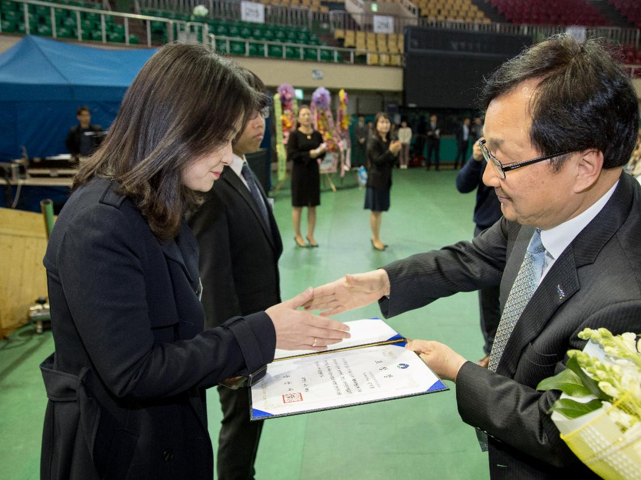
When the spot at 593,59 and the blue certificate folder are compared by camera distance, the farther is the blue certificate folder.
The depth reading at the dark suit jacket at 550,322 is ninety-four centimetres.
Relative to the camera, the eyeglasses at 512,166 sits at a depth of ninety-six centimetres.
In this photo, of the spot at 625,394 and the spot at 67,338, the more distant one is the spot at 67,338.
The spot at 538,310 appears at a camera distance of ninety-six centimetres.
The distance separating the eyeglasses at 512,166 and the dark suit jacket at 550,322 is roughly twenty-three centimetres.
